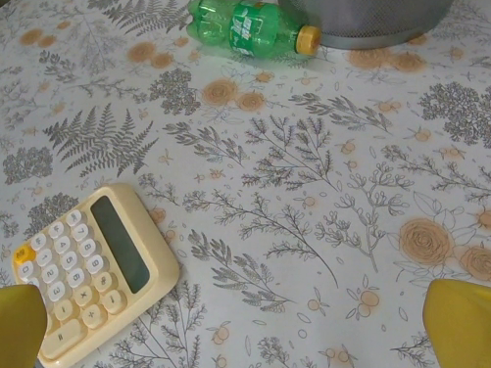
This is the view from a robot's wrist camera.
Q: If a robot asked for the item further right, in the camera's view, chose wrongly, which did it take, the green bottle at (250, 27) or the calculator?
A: the calculator
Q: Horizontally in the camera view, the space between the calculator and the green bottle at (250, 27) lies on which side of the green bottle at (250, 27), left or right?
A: left
